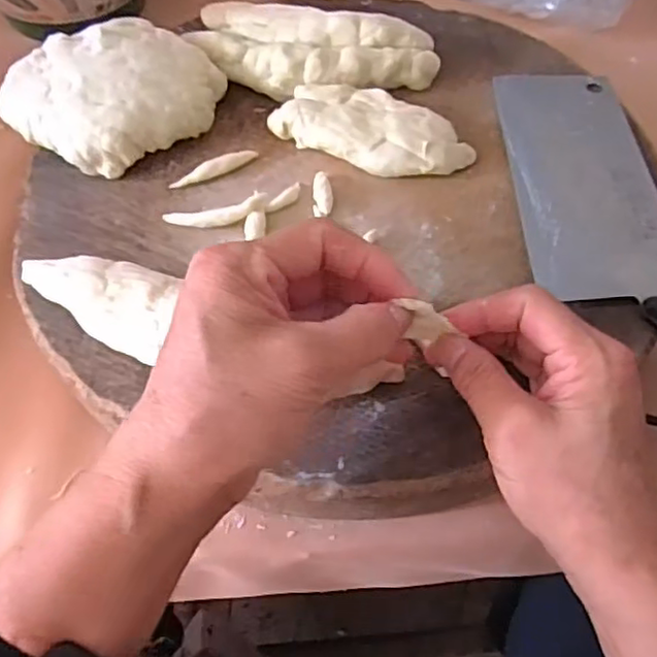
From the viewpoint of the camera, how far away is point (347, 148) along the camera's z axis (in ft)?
1.224

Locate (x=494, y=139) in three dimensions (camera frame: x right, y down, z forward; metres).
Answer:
(0.100, -0.113, 0.391)

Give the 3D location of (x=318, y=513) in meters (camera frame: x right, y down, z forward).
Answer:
(-0.004, 0.084, 0.295)

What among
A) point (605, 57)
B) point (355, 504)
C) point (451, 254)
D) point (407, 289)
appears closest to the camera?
point (407, 289)

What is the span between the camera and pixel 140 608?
21.5 cm

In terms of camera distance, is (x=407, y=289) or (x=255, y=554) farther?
(x=255, y=554)

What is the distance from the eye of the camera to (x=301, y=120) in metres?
0.382

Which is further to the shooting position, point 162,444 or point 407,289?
point 407,289

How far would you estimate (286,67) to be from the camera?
0.400 m

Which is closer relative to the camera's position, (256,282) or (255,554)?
(256,282)

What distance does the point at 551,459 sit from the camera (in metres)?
0.219

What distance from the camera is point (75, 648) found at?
0.666 feet

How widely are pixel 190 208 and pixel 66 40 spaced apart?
12.4 centimetres

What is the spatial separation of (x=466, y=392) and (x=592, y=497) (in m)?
0.062

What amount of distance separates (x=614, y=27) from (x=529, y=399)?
1.337 feet

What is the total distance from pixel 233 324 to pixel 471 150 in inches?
8.83

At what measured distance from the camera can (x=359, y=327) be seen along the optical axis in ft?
0.725

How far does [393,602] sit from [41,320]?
75.6cm

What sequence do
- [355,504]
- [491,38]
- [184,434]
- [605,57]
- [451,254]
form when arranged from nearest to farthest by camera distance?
[184,434] < [355,504] < [451,254] < [491,38] < [605,57]

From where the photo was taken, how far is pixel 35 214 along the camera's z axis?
1.211ft

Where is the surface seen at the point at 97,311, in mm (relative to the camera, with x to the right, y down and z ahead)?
(-103, -7, 312)

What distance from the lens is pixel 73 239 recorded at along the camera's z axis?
0.359m

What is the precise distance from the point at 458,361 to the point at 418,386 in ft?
0.156
